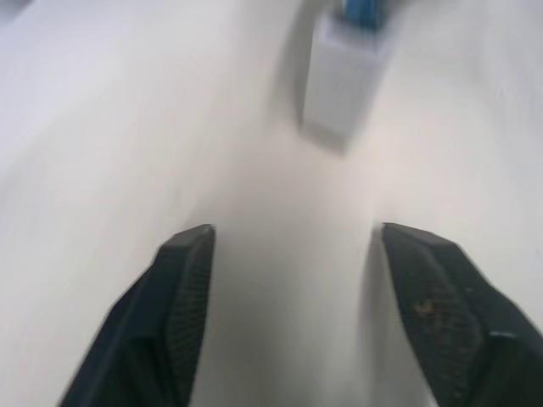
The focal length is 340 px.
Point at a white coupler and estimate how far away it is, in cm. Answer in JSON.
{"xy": [344, 80], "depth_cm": 9.2}
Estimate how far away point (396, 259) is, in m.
0.095
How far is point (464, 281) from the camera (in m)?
0.064
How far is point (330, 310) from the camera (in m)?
0.095
